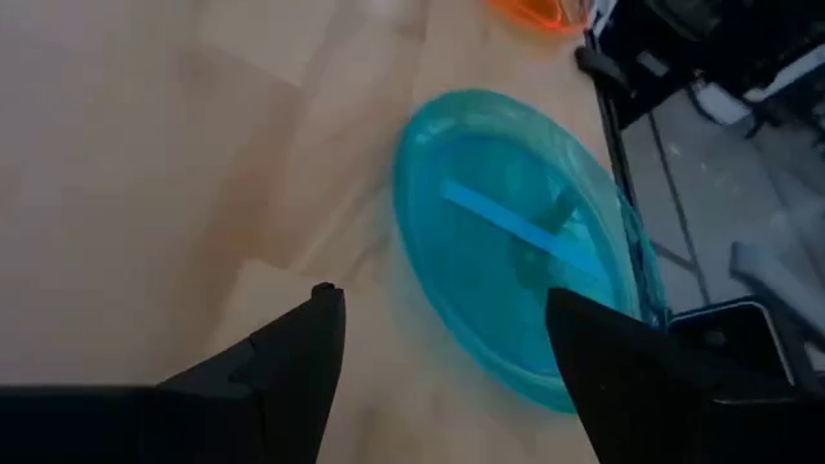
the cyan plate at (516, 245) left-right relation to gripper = right
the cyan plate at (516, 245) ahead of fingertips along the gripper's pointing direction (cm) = 8
